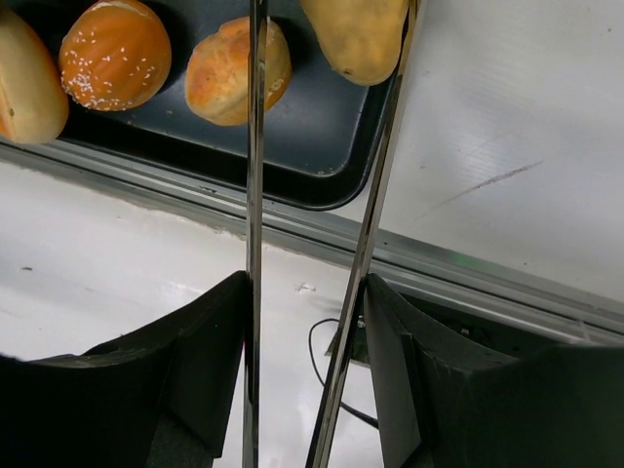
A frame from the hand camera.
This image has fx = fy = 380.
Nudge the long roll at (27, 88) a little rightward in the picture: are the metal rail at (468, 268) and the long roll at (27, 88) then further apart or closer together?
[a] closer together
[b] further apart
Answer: a
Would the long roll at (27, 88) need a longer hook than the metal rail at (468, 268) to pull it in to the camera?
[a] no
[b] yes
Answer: a
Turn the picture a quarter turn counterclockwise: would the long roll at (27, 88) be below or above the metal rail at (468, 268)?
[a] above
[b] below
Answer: b
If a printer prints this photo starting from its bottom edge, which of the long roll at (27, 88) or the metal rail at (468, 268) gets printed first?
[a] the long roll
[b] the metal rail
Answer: b
